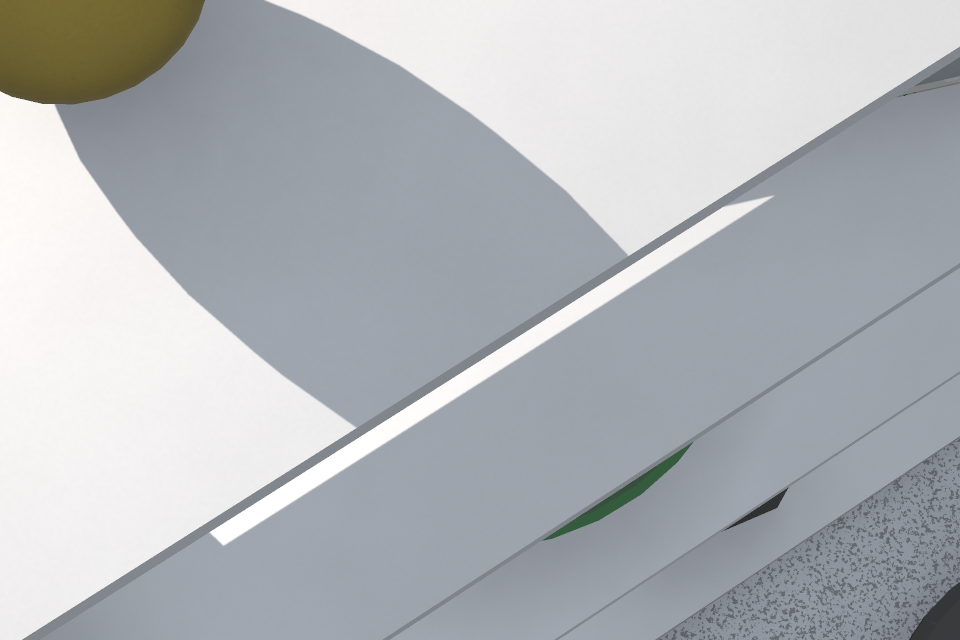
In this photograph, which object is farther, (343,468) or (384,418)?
(343,468)

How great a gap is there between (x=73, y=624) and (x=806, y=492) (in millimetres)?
435

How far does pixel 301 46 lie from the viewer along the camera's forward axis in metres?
0.355

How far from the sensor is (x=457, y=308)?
342mm

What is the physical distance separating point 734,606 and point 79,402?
0.568m

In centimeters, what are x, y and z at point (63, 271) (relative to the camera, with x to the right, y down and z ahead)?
(-6.5, -0.8, 34.4)

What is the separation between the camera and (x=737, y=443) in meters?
0.703

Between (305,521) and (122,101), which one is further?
(305,521)

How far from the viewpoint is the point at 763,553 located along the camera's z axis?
2.866 ft

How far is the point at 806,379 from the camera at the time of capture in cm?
70.9

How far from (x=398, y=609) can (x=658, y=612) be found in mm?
373

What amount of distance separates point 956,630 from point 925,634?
12 millimetres

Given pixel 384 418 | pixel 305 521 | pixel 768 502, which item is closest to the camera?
pixel 384 418

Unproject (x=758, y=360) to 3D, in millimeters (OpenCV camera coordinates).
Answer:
(66, 10, 525)

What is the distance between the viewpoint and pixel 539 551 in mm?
693

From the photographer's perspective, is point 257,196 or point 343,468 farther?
point 343,468

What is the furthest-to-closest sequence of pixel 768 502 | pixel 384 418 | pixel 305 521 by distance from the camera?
pixel 768 502 > pixel 305 521 > pixel 384 418

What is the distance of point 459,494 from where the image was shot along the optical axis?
51.6 cm

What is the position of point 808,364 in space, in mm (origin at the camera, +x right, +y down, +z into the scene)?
(78, 11, 528)

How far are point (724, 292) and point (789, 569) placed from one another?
368 mm

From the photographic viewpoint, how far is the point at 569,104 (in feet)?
1.154

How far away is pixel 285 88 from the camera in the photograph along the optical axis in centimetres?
35.3

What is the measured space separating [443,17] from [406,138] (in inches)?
0.86
